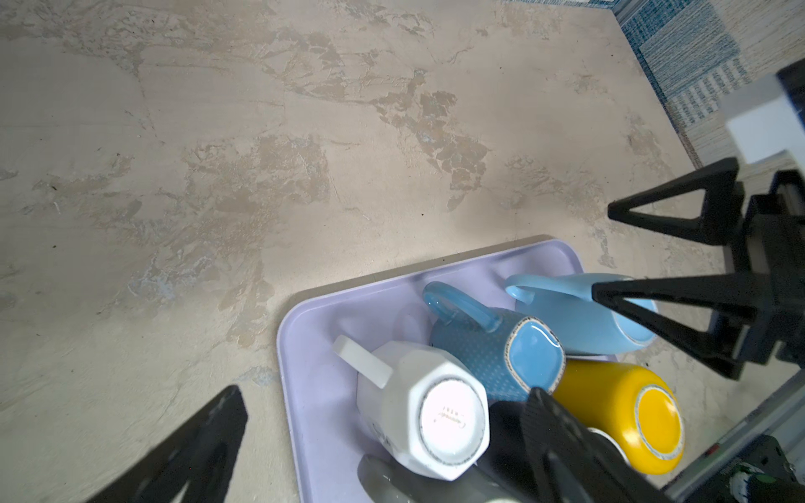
Looking at the image, how far left or right of the fingertips is the lilac tray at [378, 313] in centimeters?
Answer: Left: 1.1cm.
Before grasping the yellow mug at [616, 397], does the gripper need to go left?
1) Yes
2) No
Answer: 2
how far till the fingertips are even with the white faceted ceramic mug at [420, 395]
1) 5.3cm
2) 1.7cm
3) 3.0cm
Answer: 1
How far must the end effector move forward until its tips are level with the yellow mug at [616, 397]?
1) 9.4cm
2) 1.8cm
3) 5.4cm
4) 3.1cm
Answer: 1
how much do we shift the wrist sideways to center the fingers on the white faceted ceramic mug at [420, 395]
Report lengths in centimeters.
Answer: Right: 1.9cm.
After a 36cm push forward along its pointing axis, is the end effector still shy of the lilac tray?
1) Yes
2) No
Answer: 2
